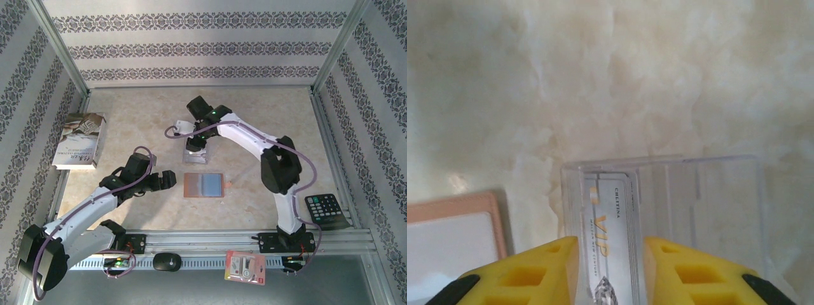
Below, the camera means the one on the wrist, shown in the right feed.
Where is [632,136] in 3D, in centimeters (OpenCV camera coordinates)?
(1.7, -1.5, 19.6)

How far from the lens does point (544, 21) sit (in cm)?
19.3

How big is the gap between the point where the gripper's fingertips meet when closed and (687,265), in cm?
3.1

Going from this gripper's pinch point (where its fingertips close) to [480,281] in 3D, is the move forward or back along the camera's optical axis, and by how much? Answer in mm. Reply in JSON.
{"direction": "back", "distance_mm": 32}

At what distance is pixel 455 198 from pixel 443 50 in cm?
11.3

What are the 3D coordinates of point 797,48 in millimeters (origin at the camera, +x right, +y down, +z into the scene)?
(155, -89, 205)

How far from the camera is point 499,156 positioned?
0.190 metres

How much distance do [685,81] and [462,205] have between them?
197mm

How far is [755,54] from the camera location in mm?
203

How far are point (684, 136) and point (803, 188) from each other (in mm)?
109

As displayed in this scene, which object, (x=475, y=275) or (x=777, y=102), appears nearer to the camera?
(x=475, y=275)

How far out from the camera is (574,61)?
194 mm

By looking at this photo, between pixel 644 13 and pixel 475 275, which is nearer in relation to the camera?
pixel 475 275

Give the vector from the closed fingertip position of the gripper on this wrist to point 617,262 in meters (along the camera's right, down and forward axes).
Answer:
(0.004, 0.031, 0.061)

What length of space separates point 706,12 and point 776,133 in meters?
0.114

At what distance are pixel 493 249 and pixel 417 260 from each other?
0.170ft

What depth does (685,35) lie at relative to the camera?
0.200 m

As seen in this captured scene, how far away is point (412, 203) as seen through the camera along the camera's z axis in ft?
0.610

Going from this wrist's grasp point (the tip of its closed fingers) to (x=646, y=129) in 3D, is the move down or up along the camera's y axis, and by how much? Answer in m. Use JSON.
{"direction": "up", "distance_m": 0.056}

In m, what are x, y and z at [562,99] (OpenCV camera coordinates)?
(-0.037, -0.043, 0.193)

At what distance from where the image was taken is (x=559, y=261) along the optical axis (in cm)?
7.0

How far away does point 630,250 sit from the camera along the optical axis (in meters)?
0.148

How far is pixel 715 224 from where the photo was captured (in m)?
0.199

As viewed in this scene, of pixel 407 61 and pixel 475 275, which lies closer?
pixel 475 275

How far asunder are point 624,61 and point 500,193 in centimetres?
14.0
